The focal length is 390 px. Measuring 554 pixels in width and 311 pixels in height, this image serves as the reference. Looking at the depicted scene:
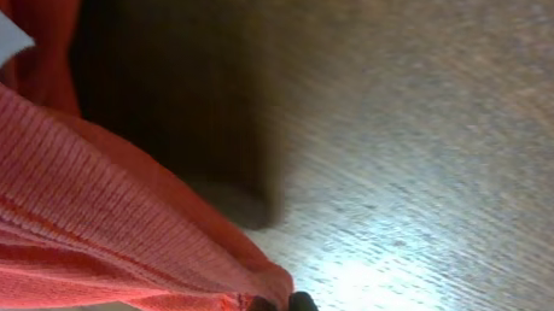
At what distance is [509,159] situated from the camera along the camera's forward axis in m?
0.11

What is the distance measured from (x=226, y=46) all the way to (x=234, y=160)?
32mm

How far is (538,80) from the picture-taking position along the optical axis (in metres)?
0.10

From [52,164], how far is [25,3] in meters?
0.04

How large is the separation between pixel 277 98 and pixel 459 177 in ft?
0.19

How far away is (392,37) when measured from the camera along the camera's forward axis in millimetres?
99

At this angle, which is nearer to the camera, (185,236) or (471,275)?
(185,236)

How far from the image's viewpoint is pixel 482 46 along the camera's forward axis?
0.10m

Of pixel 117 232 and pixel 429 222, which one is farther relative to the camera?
pixel 429 222

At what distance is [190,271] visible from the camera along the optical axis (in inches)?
3.91

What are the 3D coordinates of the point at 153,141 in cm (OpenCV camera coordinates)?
(-3.5, -0.4, 11.3)

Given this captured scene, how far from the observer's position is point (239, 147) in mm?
112

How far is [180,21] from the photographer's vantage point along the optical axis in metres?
0.10

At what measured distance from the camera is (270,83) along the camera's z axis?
105mm

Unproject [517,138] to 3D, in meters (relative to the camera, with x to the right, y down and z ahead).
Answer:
(0.066, -0.005, 0.106)

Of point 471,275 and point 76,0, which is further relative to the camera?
point 471,275

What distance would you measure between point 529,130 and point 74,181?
116 mm

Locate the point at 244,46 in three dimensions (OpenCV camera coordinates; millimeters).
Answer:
(-8, -28, 101)

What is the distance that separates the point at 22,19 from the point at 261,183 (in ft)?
0.24

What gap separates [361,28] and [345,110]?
0.070 feet

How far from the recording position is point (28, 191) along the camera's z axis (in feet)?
0.28
